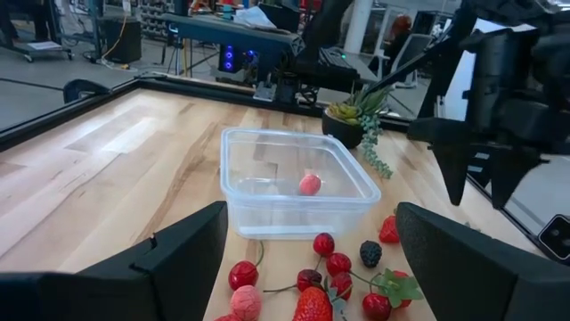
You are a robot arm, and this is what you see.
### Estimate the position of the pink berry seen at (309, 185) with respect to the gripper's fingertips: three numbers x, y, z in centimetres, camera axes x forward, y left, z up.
(29.4, -2.1, -1.2)

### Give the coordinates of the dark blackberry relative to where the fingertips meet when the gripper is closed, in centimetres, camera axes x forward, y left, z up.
(19.4, -7.8, -7.2)

